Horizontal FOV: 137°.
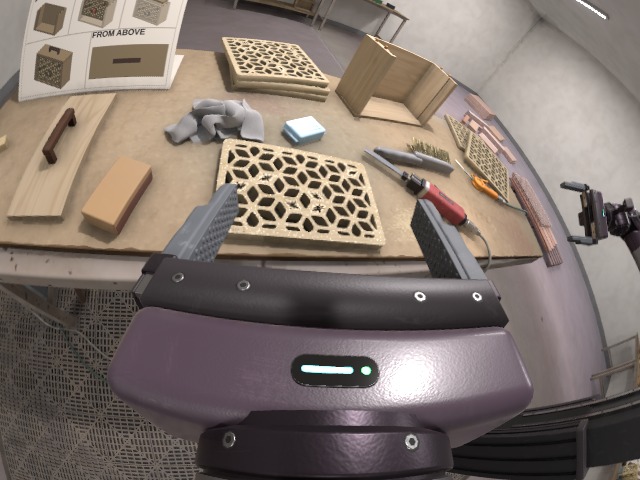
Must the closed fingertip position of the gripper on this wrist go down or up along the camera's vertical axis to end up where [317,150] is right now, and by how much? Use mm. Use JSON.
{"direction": "up", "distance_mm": 157}

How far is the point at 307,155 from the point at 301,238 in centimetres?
17.7

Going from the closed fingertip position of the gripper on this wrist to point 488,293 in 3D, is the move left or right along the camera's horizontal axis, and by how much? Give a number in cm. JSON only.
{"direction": "right", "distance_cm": 5.1}

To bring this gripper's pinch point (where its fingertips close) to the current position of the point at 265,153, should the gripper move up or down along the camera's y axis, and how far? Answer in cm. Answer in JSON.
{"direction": "up", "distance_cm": 12.5}

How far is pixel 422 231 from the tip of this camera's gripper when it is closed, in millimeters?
60

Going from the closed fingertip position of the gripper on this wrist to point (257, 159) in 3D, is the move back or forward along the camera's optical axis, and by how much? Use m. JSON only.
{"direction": "forward", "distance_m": 0.258}

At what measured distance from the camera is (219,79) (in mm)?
525

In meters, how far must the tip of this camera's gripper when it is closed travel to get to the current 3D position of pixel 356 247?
0.27

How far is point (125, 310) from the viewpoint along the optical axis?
815 mm

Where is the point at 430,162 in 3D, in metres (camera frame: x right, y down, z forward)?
(0.286, -0.200, 0.632)

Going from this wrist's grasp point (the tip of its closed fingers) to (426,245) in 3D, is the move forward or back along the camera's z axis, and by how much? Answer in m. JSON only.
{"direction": "back", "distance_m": 0.022}

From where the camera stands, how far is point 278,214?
0.41 m

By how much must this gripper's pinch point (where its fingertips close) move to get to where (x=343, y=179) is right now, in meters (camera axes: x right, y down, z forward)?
(0.038, -0.088, 0.313)

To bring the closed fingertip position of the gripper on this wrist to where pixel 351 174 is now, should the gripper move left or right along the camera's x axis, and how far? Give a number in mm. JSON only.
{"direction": "right", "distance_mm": 58}

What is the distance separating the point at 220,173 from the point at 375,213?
10.57 inches

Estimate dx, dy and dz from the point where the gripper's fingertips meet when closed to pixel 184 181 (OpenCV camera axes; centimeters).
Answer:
(-21.2, -6.8, 20.5)

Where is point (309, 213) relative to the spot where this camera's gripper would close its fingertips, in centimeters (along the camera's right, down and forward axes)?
(-2.0, -1.8, 24.4)

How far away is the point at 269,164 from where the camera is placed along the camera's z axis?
42.5 centimetres

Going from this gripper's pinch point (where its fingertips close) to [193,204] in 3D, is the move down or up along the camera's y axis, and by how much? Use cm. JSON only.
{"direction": "up", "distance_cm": 2.9}

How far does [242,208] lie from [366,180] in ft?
0.82
